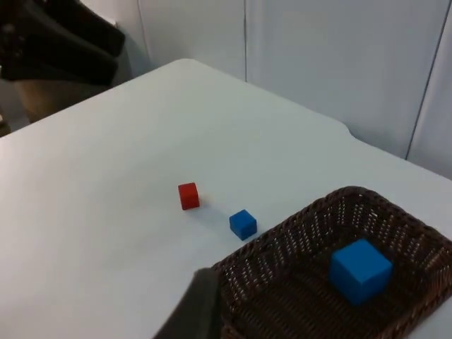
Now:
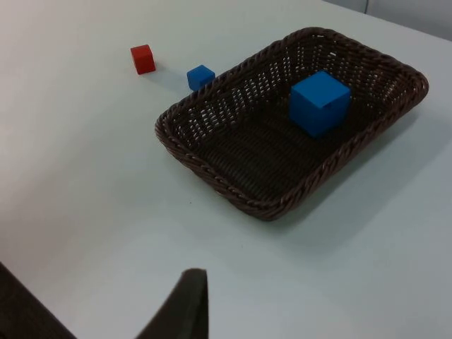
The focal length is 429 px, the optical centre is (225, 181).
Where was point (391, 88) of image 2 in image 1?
[433, 259]
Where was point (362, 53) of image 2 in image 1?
[404, 220]
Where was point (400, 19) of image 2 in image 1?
[441, 168]
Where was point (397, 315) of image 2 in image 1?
out of view
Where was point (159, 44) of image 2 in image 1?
[204, 178]
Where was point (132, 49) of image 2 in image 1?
[179, 187]
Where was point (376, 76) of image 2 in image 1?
[418, 245]
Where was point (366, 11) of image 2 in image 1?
[407, 156]
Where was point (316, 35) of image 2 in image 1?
[358, 195]
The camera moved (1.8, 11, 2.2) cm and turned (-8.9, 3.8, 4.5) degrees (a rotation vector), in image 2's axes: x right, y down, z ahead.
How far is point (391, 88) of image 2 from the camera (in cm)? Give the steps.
Match in image 1: (433, 259)
Lens distortion: small
Corrected for the turn = (433, 259) rotated by (8.9, -3.8, -4.5) degrees = (399, 176)
Parallax in y = 176 - 88 = 88 px
Pixels from centre = 176 - 181 = -5 px
Depth = (focal length · move down - pixels from centre · move ahead) / parallax = (429 · 11 - (-5) · 2.2) / 88 = (4719 - (-11)) / 88 = 4730 / 88 = 53.8 cm
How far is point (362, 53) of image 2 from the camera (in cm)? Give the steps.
Match in image 1: (404, 220)
Lens distortion: small
Corrected for the turn = (404, 220) rotated by (8.9, -3.8, -4.5) degrees = (371, 140)
Parallax in y = 140 - 53 = 87 px
Pixels from centre = 140 - 181 = -41 px
Depth = (focal length · move down - pixels from centre · move ahead) / parallax = (429 · 11 - (-41) · 2.2) / 87 = (4719 - (-90.2)) / 87 = 4809.2 / 87 = 55.3 cm
